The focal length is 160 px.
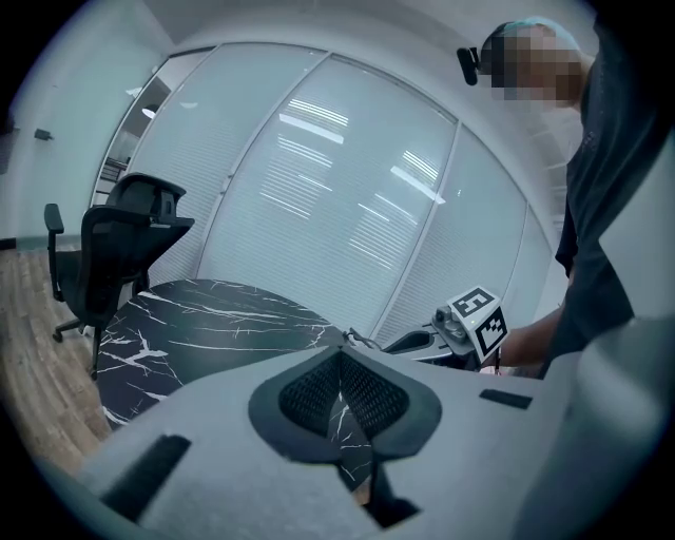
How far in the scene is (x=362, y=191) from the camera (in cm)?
79.4

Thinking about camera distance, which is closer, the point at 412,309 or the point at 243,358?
the point at 243,358

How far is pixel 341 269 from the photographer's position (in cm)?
83.4

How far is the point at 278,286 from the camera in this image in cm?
80.7

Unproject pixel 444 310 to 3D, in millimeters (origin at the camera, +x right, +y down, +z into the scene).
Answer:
(166, 65, 217)

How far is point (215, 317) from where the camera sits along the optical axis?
398mm

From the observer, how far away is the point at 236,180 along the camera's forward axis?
0.707 m

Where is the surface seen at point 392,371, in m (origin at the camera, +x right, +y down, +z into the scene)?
(0.027, 0.051, 0.069)

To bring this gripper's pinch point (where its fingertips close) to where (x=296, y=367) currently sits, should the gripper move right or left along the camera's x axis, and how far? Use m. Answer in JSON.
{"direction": "left", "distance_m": 0.029}

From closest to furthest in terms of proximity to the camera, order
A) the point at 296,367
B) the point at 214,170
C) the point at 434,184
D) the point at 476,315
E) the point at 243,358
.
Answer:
1. the point at 296,367
2. the point at 476,315
3. the point at 243,358
4. the point at 214,170
5. the point at 434,184

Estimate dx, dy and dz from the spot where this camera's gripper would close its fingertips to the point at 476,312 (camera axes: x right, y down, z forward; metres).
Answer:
(0.175, 0.005, 0.057)

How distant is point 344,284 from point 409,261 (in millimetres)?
398

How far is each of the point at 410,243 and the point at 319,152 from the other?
2.347ft

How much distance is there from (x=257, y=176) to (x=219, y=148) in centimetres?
32.7

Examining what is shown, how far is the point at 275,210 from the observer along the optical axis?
0.758 m

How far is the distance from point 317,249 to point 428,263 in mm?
657

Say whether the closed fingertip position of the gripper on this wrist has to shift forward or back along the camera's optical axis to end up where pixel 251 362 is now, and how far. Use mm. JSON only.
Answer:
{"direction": "forward", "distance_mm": 218}

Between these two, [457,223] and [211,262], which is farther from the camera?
[457,223]

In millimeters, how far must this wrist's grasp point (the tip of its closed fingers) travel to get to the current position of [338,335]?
620

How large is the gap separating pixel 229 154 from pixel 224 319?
86.3 cm

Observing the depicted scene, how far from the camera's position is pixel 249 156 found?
0.695 metres

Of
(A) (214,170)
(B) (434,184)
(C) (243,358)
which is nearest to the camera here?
(C) (243,358)

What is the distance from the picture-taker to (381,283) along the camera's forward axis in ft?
2.853

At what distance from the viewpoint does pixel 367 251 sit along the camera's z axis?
0.838 m

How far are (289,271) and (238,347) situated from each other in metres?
0.494

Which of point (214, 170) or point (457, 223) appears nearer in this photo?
point (214, 170)

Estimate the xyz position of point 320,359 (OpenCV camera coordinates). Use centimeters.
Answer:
(-1.0, 5.3, 8.7)
